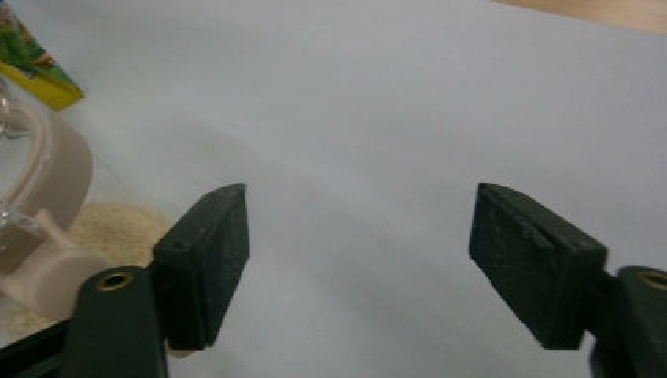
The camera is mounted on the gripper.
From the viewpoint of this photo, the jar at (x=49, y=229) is 9 centimetres away.
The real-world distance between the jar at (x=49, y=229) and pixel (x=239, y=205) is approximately 5 centimetres.
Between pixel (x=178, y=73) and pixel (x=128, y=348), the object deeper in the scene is pixel (x=178, y=73).
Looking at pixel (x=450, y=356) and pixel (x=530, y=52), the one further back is pixel (x=530, y=52).
